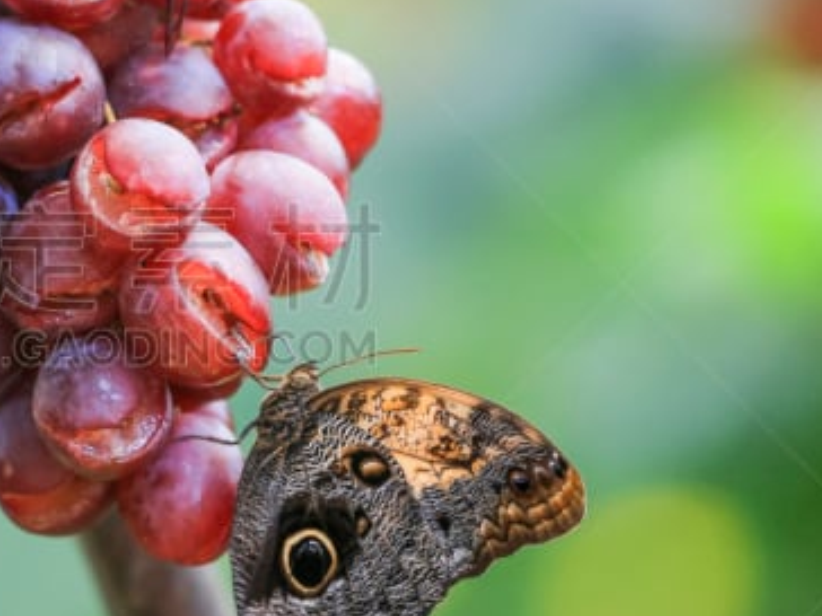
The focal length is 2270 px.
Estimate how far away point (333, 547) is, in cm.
38.3
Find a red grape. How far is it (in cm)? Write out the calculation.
Position in the image: (197, 310)
Endpoints: (165, 249), (235, 375)
Span in pixels = √((235 - 165)² + (375 - 249)²) = 144 px
Actual span ≈ 2.4 cm
Distance = focal length · actual span / span in pixels = 2270 · 2.4 / 144 = 37.8 cm
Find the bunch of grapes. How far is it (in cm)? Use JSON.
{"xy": [48, 127], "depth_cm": 37.6}
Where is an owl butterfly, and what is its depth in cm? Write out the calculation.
Position in the image: (380, 515)
Endpoints: (240, 610), (529, 425)
Span in pixels = √((529 - 240)² + (610 - 425)²) = 343 px
Actual span ≈ 5.8 cm
Distance = focal length · actual span / span in pixels = 2270 · 5.8 / 343 = 38.4 cm
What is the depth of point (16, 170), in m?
0.39
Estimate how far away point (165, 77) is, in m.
0.39
